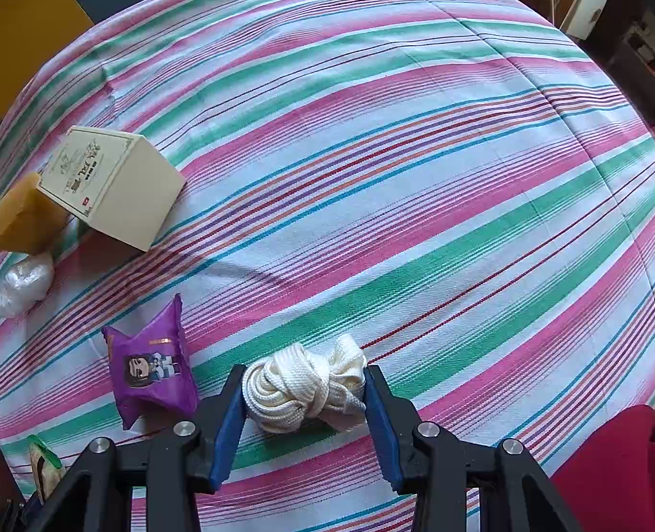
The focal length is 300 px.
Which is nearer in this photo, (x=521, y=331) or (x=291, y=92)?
(x=521, y=331)

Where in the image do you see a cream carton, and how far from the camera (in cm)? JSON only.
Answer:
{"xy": [115, 184], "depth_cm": 11.2}

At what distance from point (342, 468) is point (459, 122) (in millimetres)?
205

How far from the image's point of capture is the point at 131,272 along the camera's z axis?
0.150m

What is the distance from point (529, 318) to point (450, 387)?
57 millimetres

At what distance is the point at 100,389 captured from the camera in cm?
13.2

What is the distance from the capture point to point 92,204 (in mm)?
107

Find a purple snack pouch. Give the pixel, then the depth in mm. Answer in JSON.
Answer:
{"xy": [151, 367], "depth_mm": 104}

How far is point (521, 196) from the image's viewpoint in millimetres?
143

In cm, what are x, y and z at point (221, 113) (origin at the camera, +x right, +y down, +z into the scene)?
(-6.9, -10.5, 17.1)

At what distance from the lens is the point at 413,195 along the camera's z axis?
0.147m

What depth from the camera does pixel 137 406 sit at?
112 mm

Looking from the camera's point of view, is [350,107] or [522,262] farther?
[350,107]

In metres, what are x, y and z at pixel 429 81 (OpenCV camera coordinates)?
(0.072, -0.130, 0.168)

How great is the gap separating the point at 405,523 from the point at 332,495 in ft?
0.140

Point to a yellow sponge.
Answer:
(19, 223)

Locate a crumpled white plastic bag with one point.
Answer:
[24, 283]

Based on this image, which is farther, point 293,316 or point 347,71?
point 347,71

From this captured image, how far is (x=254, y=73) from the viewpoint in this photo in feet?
0.587

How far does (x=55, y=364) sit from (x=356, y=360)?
0.214m

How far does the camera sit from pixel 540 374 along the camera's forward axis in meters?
0.117
